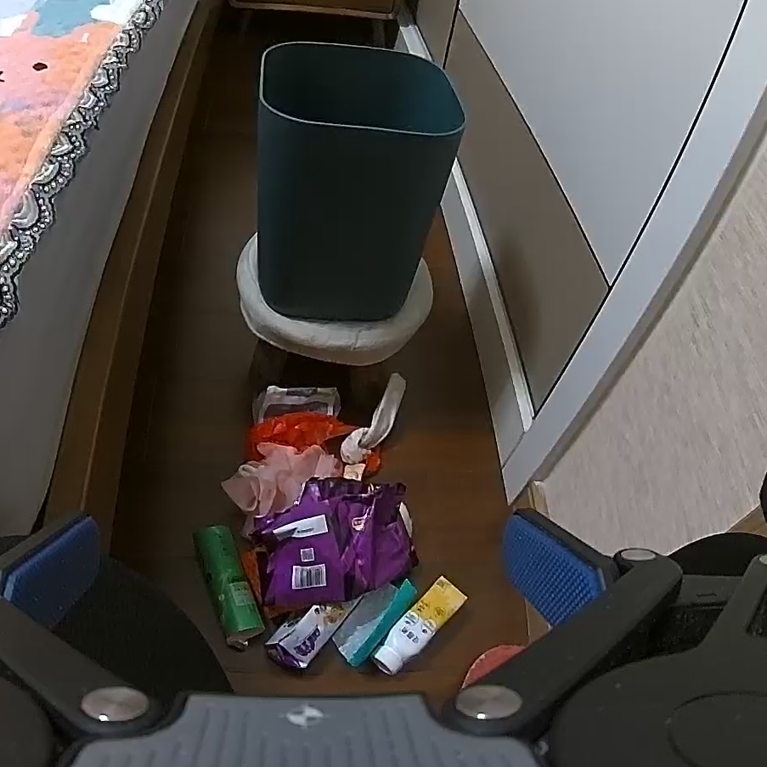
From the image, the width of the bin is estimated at 20.9 cm.
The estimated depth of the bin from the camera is 65.1 cm.
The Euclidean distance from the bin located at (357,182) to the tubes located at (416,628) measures 52.8 cm.
